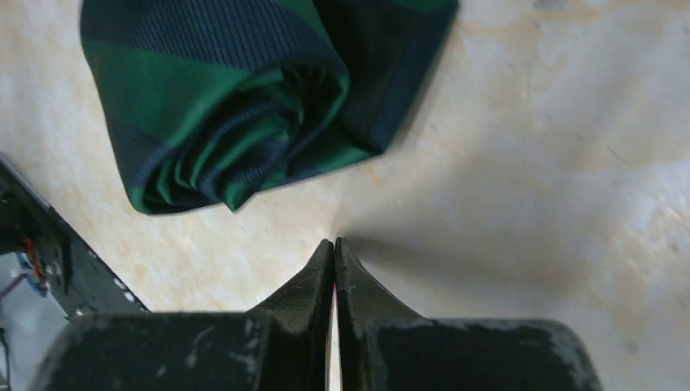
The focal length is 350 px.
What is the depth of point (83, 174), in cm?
28.3
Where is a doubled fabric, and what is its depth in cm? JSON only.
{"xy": [257, 90], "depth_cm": 10.1}
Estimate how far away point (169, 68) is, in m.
0.099
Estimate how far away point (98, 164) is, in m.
0.263
